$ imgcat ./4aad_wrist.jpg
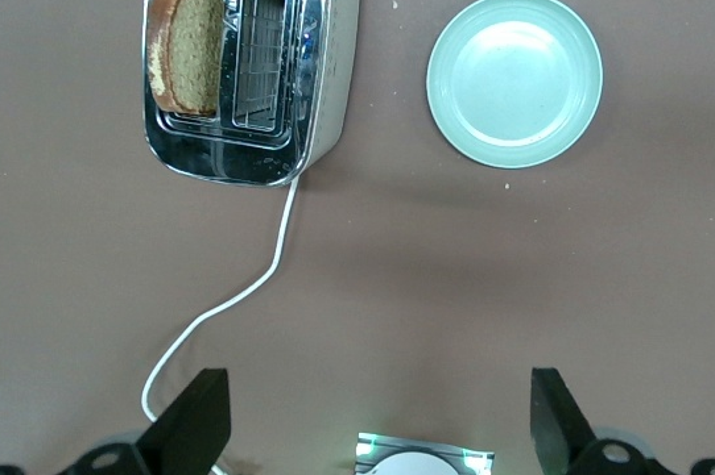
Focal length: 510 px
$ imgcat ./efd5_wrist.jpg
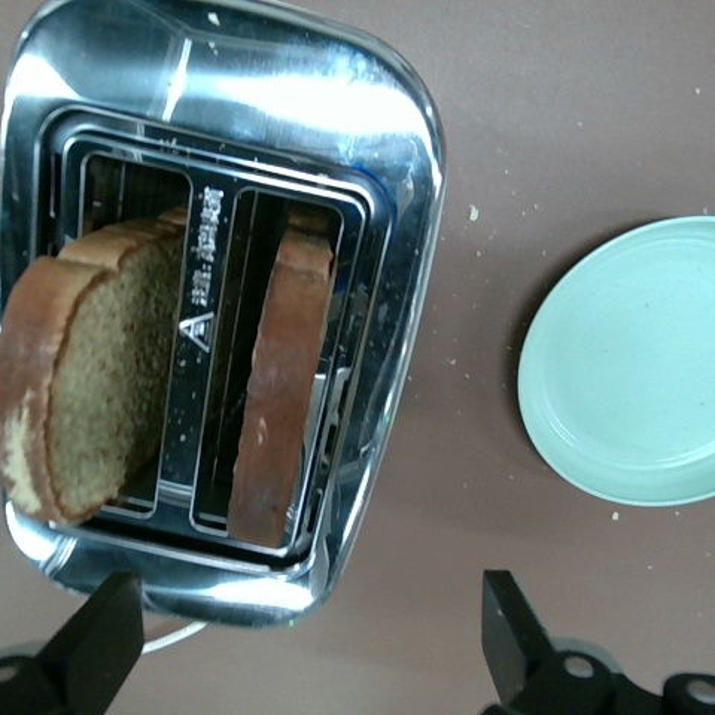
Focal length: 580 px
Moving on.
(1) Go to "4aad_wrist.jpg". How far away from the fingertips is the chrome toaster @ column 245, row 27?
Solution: 35.9 cm
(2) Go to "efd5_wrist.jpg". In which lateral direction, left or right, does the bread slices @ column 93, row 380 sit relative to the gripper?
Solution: Left
